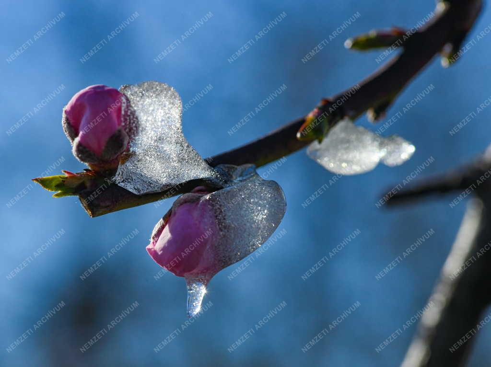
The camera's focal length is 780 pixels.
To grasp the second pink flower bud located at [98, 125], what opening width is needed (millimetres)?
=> 10 mm.
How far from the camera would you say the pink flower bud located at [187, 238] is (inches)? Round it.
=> 5 in.
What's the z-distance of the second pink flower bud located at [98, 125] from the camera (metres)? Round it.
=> 0.11 m.
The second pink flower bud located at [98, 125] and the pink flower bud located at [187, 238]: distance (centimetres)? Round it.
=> 2 cm.
